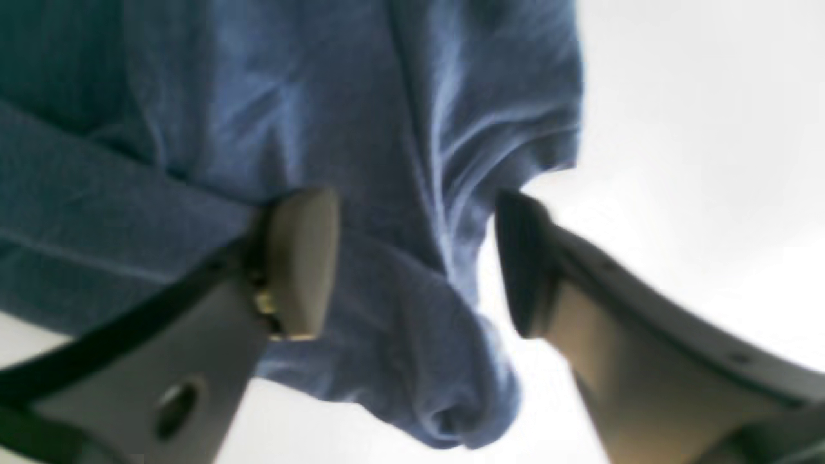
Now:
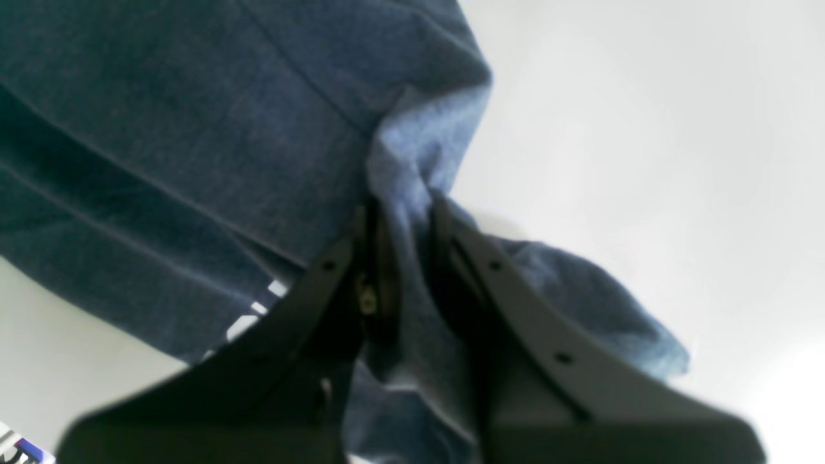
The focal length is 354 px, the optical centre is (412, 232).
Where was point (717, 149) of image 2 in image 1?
[637, 49]
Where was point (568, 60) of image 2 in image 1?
out of view
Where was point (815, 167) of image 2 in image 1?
[730, 56]
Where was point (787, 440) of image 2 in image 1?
[737, 316]
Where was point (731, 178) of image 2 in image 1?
[653, 76]
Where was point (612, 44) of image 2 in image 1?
out of view
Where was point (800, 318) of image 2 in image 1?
[734, 201]
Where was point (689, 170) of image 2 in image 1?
[613, 73]
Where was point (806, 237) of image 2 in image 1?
[730, 124]
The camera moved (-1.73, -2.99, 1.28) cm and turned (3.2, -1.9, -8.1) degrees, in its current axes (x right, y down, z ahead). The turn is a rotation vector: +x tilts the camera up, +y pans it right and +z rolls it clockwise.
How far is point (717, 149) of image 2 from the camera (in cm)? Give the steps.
Same point in image 1: (637, 49)
Lens distortion: small
Without the rotation = (637, 49) rotated by (-3.2, 1.9, 8.1) degrees = (670, 103)
Parallax in x = 670 − 717 = -47 px
Pixels from centre = 670 − 412 = 258 px
Depth = (focal length × move right − pixels from centre × move ahead) / parallax = (354 × (-1.73) − 258 × 1.28) / (-47) = (-612.42 − 330.24) / (-47) = -942.66 / (-47) = 20.1 cm
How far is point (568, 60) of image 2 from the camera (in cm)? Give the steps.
Same point in image 1: out of view, so can't triangulate
Depth ≈ 18.0 cm
